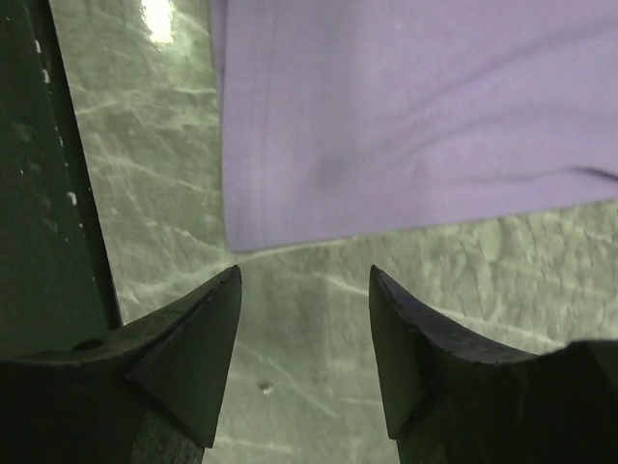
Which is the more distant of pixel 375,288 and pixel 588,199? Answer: pixel 588,199
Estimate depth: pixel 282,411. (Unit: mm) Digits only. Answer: 239
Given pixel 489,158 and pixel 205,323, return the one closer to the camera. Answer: pixel 205,323
